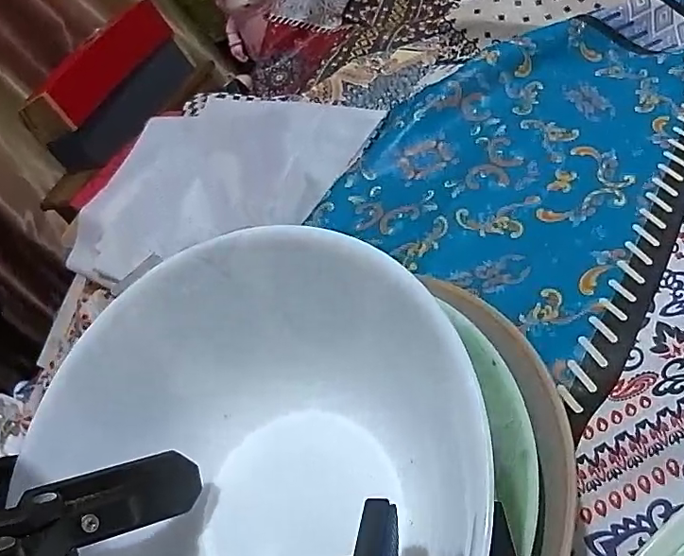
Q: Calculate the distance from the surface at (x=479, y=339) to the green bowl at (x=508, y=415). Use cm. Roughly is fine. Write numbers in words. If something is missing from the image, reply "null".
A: Two centimetres.
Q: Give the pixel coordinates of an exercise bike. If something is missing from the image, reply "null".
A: null
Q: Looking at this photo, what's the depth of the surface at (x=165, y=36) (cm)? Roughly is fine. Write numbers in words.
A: Ninety-nine centimetres.
